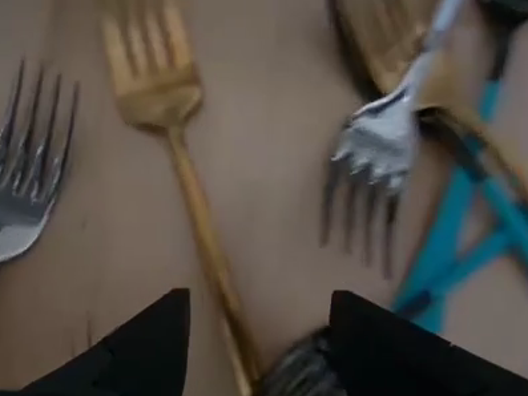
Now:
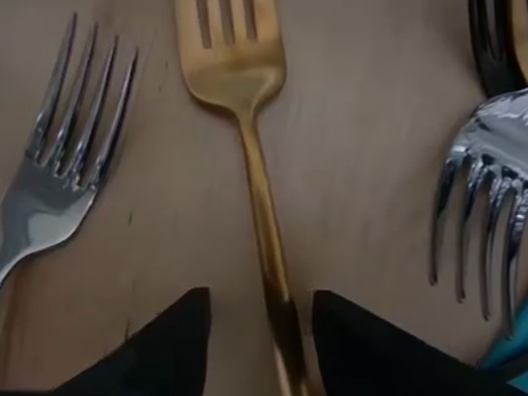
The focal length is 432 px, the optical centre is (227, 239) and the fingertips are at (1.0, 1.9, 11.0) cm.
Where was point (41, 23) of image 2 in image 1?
out of view
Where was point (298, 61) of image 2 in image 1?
[212, 80]
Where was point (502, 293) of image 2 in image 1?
[383, 248]
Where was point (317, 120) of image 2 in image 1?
[231, 128]
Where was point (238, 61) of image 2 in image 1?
[162, 85]
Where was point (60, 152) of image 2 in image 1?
[17, 172]
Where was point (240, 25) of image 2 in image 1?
[160, 59]
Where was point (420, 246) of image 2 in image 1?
[316, 223]
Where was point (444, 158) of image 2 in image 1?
[331, 156]
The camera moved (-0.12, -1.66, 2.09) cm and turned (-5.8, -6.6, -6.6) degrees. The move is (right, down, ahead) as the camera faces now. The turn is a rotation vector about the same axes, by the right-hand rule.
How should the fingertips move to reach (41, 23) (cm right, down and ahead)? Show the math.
In image 1: out of view, so can't triangulate
Estimated depth ≈ 10.9 cm
Right of the camera = (x − centre x) × depth / focal length = (41 − 227) × 10.9 / 432 = -4.7 cm
Down from the camera = (y − centre y) × depth / focal length = (23 − 239) × 10.9 / 432 = -5.5 cm
Offset = (right, down, depth) − fingertips = (-4.7, -5.5, 10.9) − (1.0, 1.9, 11.0) = (-5.7, -7.4, -0.1) cm
Between the fingers? no
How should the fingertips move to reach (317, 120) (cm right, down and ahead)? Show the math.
In image 1: (231, 128)
Lens distortion: small
Corrected for the turn = (231, 128) rotated by (5.8, 6.6, 6.6) degrees = (298, 83)
Disparity in y = 83 − 120 = -37 px
Pixels from centre = 83 − 239 = -156 px
Depth = (focal length × move down − pixels from centre × move ahead) / disparity = (432 × (-1.66) − (-156) × 2.09) / (-37) = (-717.12 − (-326.04)) / (-37) = -391.08 / (-37) = 10.6 cm
Right of the camera = (x − centre x) × depth / focal length = (317 − 227) × 10.6 / 432 = 2.2 cm
Down from the camera = (y − centre y) × depth / focal length = (120 − 239) × 10.6 / 432 = -2.9 cm
Offset = (right, down, depth) − fingertips = (2.2, -2.9, 10.6) − (1.0, 1.9, 11.0) = (1.2, -4.8, -0.4) cm
Between the fingers? no
